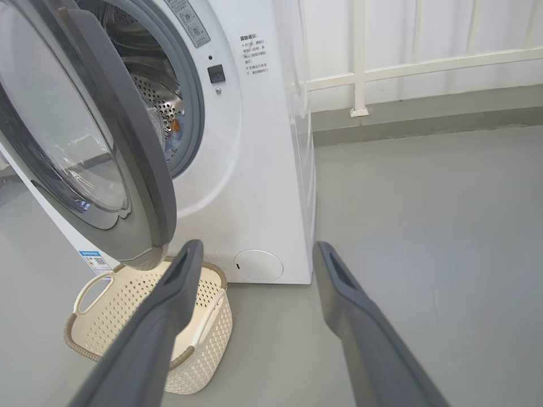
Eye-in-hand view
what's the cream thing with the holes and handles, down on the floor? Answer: a laundry basket
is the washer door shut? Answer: No, it's swung open.
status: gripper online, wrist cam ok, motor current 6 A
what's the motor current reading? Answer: 6 A
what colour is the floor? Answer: grey
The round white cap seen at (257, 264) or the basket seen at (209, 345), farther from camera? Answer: the round white cap
